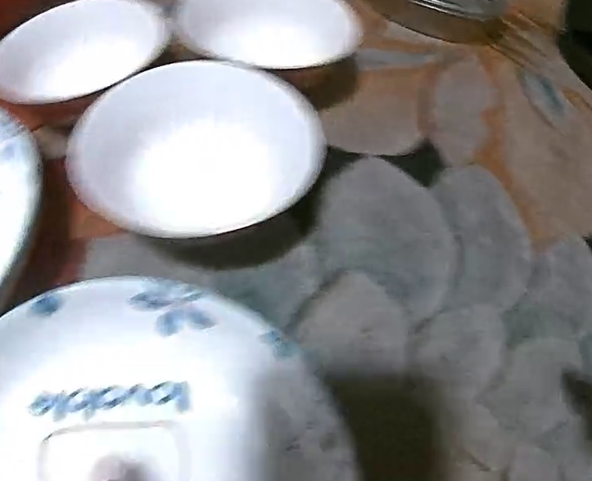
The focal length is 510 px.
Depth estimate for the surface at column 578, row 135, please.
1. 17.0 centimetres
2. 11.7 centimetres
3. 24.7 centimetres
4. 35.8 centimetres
4
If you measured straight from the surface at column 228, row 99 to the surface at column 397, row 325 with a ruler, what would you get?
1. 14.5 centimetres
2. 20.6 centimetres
1
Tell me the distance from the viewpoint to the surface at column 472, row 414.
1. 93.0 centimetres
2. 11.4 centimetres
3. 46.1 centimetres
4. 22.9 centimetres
4
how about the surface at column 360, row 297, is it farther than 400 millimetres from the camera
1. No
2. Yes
1
